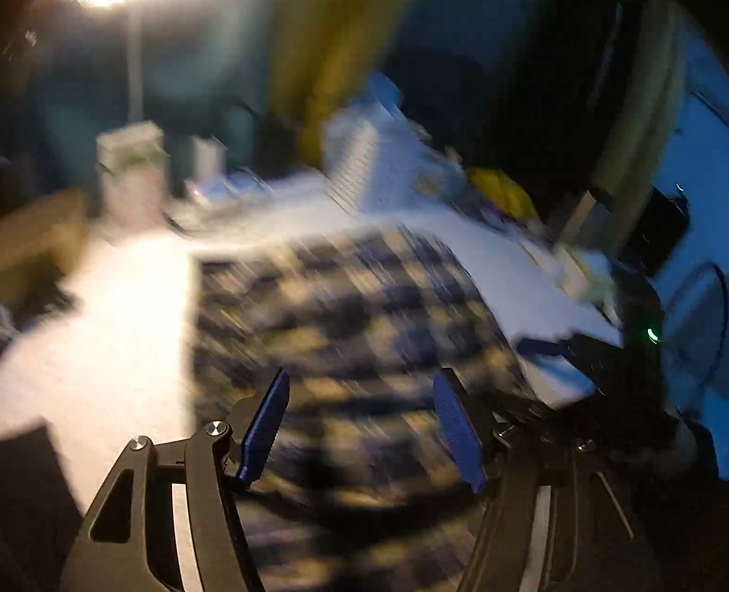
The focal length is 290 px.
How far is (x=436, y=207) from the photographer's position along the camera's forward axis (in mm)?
447

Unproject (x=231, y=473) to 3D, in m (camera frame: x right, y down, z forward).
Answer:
(-0.036, 0.048, 0.060)

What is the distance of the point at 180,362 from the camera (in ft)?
0.54

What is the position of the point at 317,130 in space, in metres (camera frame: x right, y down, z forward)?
(-0.063, -0.223, 0.334)

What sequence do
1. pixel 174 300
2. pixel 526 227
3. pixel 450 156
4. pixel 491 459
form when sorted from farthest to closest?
pixel 526 227 → pixel 450 156 → pixel 174 300 → pixel 491 459

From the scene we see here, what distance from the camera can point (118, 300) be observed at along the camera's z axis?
17.6 centimetres

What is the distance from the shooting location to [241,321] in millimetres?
194

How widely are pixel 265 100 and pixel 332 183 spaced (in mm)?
151

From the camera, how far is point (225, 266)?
231 millimetres

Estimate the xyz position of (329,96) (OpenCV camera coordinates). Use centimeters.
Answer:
(-4.5, -26.2, 30.3)

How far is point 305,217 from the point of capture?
13.01 inches

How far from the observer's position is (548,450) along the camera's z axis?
0.205ft

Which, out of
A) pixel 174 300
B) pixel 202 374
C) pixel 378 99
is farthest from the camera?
pixel 378 99

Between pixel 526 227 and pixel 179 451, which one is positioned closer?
pixel 179 451

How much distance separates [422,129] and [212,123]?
0.876 feet

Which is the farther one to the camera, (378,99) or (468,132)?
(468,132)

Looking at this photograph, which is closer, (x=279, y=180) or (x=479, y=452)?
(x=479, y=452)

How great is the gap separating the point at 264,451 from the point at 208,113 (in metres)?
0.34

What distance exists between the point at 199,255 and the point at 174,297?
5.7 cm

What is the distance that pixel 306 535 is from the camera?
0.11 metres

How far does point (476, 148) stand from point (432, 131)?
150 mm

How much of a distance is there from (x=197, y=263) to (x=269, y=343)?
0.12 metres

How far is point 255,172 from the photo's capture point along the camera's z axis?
0.32 meters
